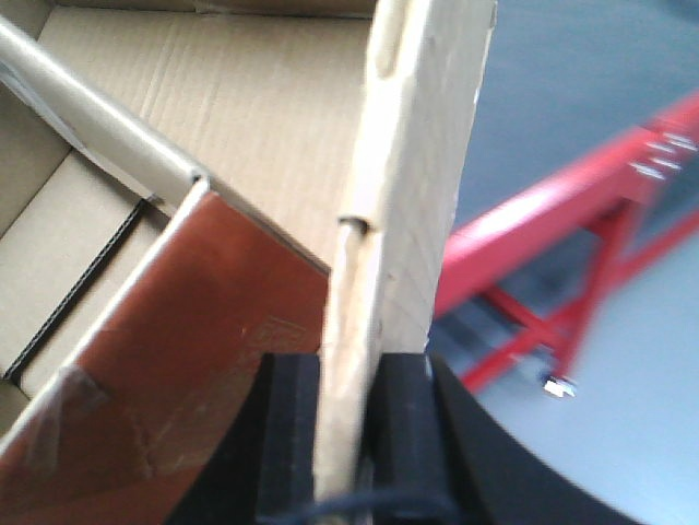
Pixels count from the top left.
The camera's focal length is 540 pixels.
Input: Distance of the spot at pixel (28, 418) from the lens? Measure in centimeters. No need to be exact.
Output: 12 centimeters
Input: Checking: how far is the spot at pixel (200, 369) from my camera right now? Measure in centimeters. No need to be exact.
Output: 16 centimeters
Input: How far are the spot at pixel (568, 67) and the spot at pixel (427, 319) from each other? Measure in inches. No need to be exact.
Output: 38 inches
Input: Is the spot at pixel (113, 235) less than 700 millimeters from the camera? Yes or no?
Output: Yes
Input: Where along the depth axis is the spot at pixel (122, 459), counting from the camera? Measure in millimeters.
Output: 152 millimeters
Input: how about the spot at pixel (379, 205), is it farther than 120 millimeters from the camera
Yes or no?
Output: No
